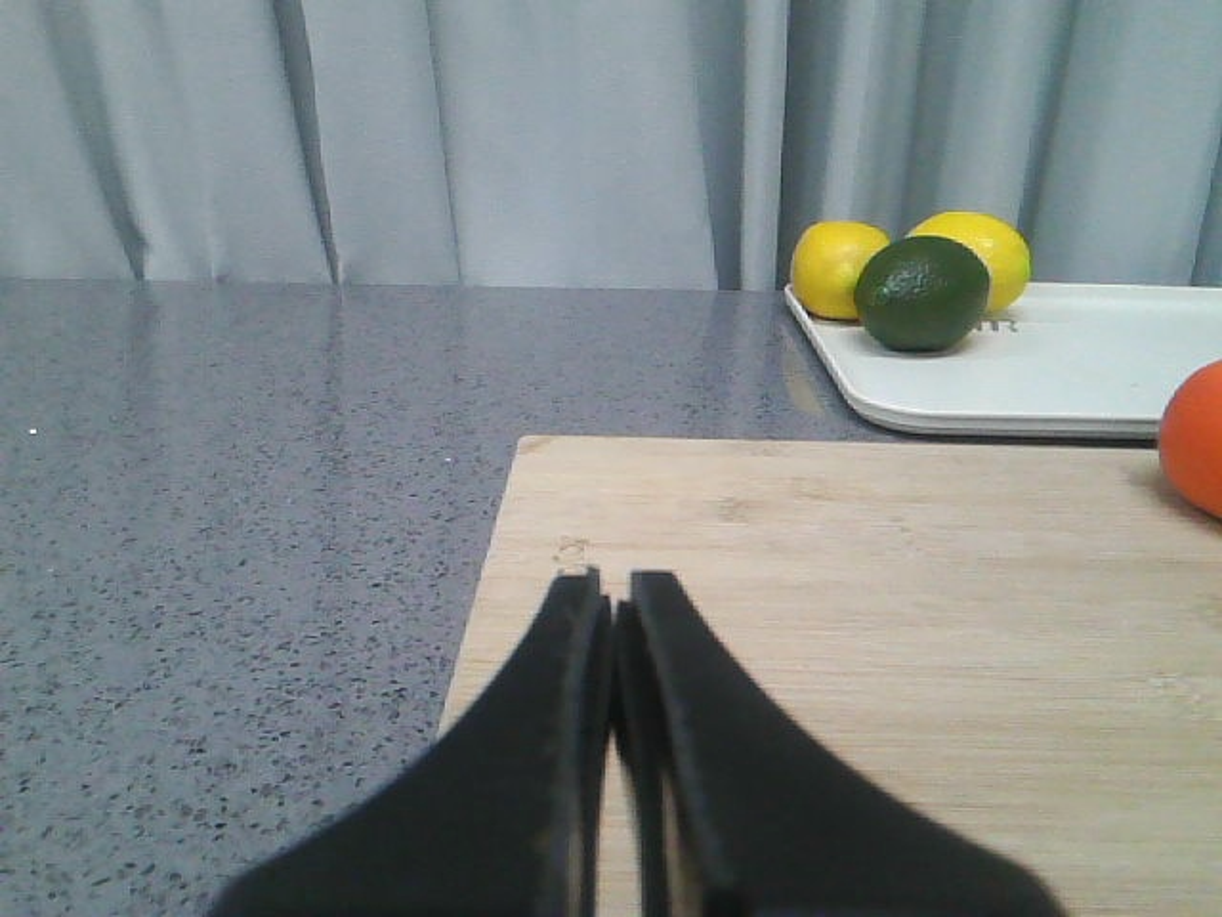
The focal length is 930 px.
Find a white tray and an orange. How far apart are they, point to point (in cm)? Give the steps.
White tray: pixel (1083, 358), depth ≈ 53.8 cm
Orange: pixel (1190, 430), depth ≈ 31.6 cm
Difference across the image ≈ 8.5 cm
Depth difference = 53.8 − 31.6 = 22.2 cm
Distance = √(difference across the image² + depth difference²) = √(8.5² + 22.2²) = 23.8 cm
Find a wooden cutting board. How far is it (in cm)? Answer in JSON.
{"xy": [986, 621], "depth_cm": 26.3}
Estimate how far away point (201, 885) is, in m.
0.194
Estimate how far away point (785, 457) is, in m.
0.365
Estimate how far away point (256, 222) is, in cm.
66.4
